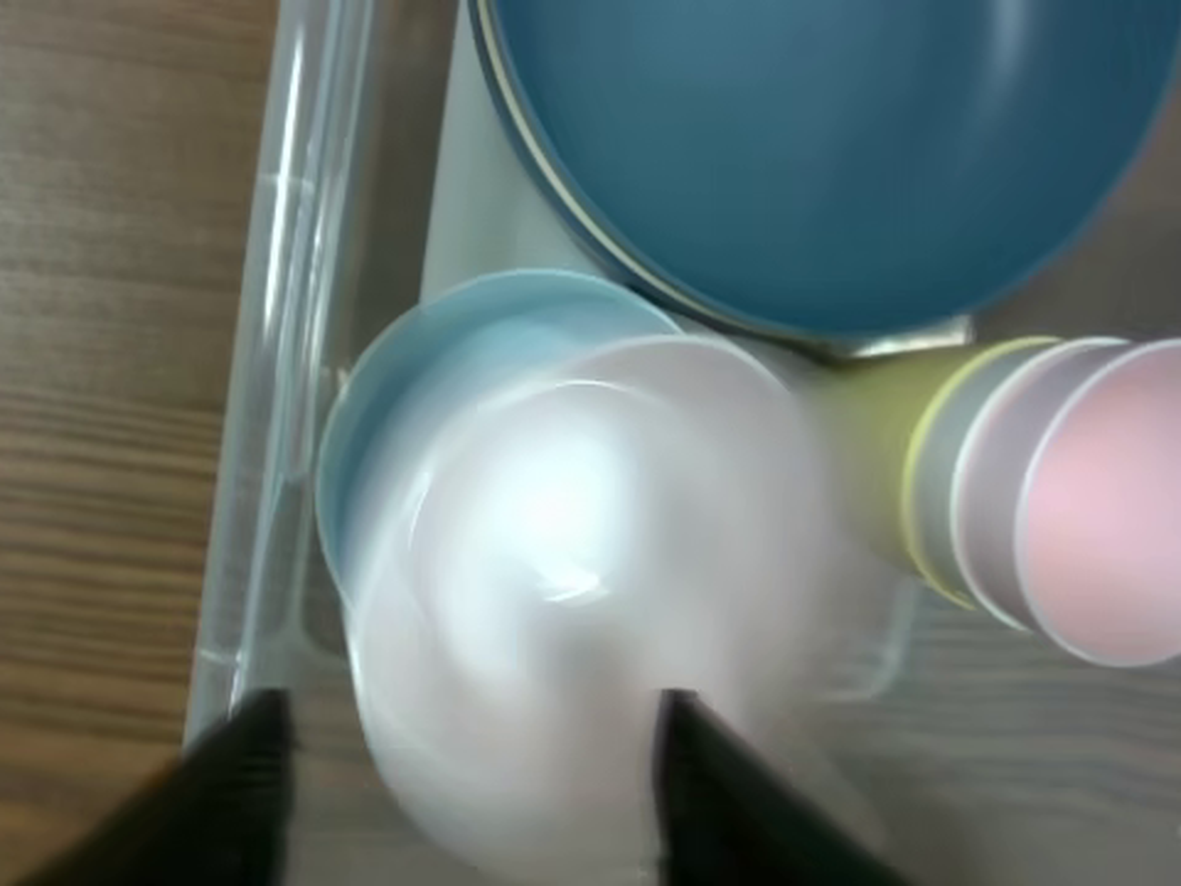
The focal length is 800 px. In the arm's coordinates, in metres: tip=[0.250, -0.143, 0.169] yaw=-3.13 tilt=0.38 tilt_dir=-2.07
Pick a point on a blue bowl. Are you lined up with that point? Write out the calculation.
Blue bowl: pixel (825, 163)
Going straight down, the gripper lands at: (373, 476)
Error right in the picture ≈ 0.143 m
Error up in the picture ≈ 0.104 m
Picture right, in the arm's axes = (cos(yaw), sin(yaw)) = (cos(-3.13), sin(-3.13)) = (-1.000, -0.012)
Picture up, in the arm's axes = (-sin(yaw), cos(yaw)) = (0.012, -1.000)
Move = error right × picture right + error up × picture up = 0.143 × (-1.000, -0.012) + 0.104 × (0.012, -1.000) = (-0.142, -0.106) m
Target = tip + move = (0.250, -0.143) + (-0.142, -0.106) = (0.108, -0.249) m
Length of the move = √((-0.142)² + (-0.106)²) = 0.177 m
Lined up (within 0.02 m)? 0.177 ≥ 0.02, so no
